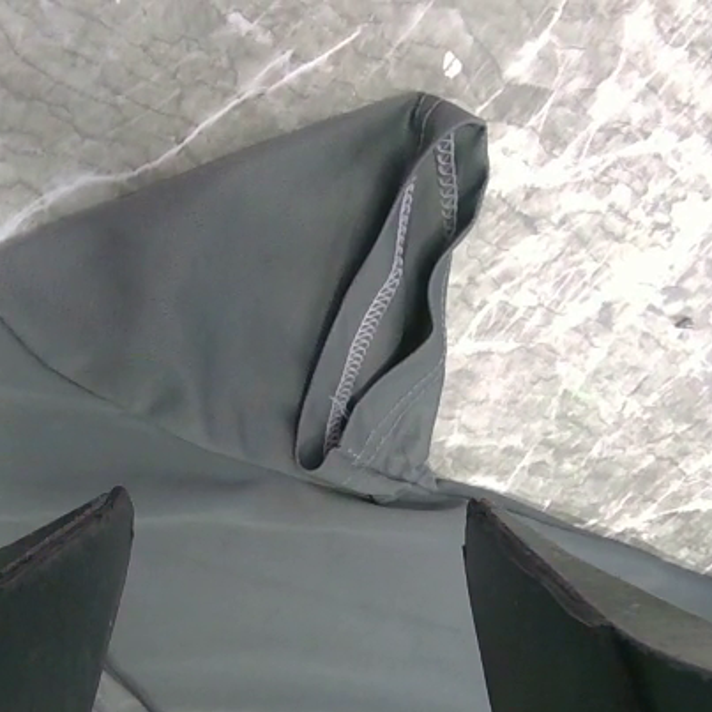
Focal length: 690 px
> How far left/right must the TCP travel to sit in line with the grey cloth near (216, 343)? Measure in centimeters. Answer in JSON. Count right as positive.
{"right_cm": -3.1}
> How far ahead along the tool axis is the grey cloth near (216, 343) from the TCP? Measure in centimeters. Answer in JSON.
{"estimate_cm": 8.7}
